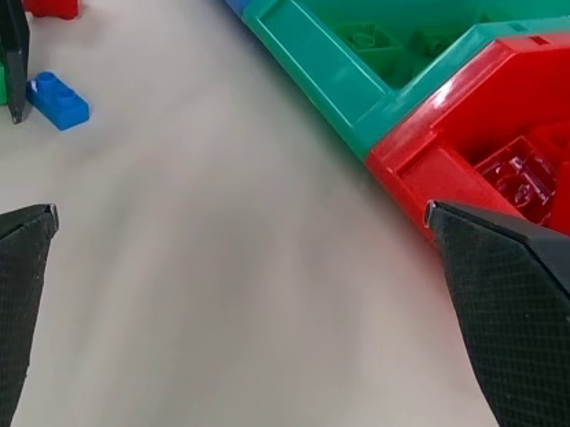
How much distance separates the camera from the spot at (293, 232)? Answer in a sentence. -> In camera coordinates, the spot at (293, 232) has a depth of 8.7 inches.
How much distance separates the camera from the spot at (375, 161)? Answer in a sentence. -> In camera coordinates, the spot at (375, 161) has a depth of 8.6 inches.
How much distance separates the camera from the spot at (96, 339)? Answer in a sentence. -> In camera coordinates, the spot at (96, 339) has a depth of 6.7 inches.
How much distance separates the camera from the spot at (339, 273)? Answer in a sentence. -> In camera coordinates, the spot at (339, 273) has a depth of 8.3 inches.
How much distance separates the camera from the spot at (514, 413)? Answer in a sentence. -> In camera coordinates, the spot at (514, 413) has a depth of 3.2 inches.
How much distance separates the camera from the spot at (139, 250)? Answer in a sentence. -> In camera coordinates, the spot at (139, 250) has a depth of 7.8 inches.
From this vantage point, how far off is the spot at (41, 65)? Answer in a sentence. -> The spot at (41, 65) has a depth from the camera of 10.2 inches.
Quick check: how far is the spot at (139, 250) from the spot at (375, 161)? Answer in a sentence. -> A straight line from the spot at (139, 250) to the spot at (375, 161) would be 3.8 inches long.
